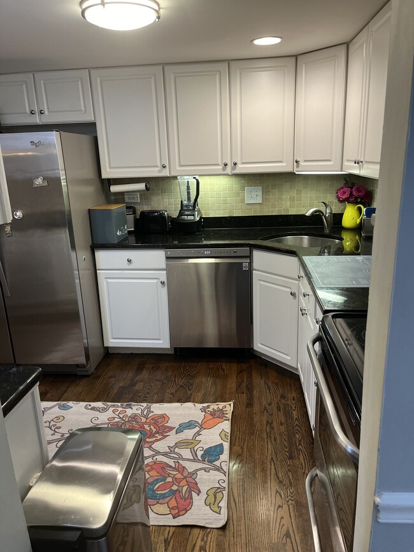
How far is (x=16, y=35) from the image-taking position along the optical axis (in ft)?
7.14

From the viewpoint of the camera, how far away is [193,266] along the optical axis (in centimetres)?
297

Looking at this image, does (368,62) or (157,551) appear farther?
(368,62)

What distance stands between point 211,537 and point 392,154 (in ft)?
5.48

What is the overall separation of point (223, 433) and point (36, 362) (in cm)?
153

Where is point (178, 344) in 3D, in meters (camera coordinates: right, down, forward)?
(-0.22, 0.52, 3.17)

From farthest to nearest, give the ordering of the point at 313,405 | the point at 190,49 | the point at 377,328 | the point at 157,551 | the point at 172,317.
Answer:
the point at 172,317 > the point at 190,49 > the point at 313,405 > the point at 157,551 > the point at 377,328

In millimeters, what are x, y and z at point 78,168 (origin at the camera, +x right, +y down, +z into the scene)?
(-881, -735, 2842)

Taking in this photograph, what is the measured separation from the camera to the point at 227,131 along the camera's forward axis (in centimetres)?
298

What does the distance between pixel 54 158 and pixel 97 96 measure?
691 millimetres

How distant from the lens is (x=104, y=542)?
3.44 ft

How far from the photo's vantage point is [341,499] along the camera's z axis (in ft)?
3.51

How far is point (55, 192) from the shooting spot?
265 centimetres

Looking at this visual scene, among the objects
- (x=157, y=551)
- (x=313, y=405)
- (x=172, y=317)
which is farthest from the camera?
(x=172, y=317)

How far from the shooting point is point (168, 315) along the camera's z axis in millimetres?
3109

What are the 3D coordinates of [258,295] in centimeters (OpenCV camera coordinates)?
(37, 14, 295)

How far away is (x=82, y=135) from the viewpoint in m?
2.94

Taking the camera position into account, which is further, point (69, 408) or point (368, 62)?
point (69, 408)

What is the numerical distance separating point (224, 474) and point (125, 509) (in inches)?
36.9

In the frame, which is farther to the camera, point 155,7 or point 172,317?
point 172,317

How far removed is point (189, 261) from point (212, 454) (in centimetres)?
132

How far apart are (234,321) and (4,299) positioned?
64.2 inches

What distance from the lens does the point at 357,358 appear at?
1149 mm
